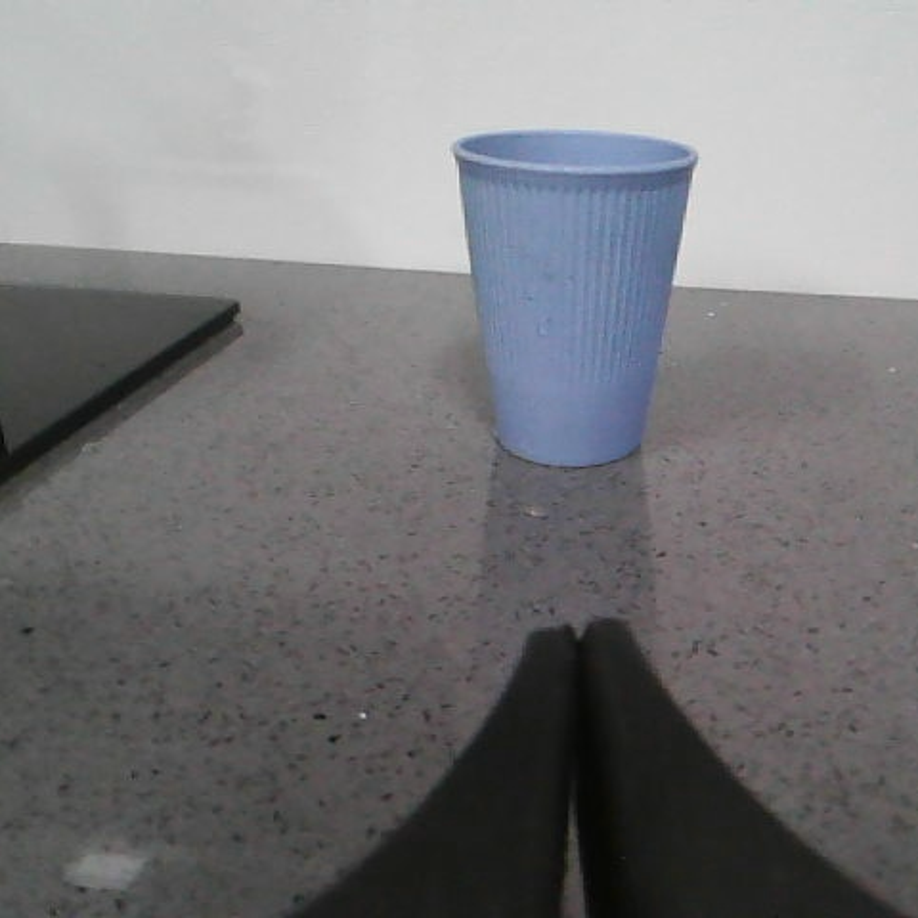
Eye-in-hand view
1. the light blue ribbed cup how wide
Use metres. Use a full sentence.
The light blue ribbed cup is roughly 0.065 m across.
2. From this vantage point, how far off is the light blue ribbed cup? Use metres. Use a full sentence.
The light blue ribbed cup has a depth from the camera of 0.285 m.
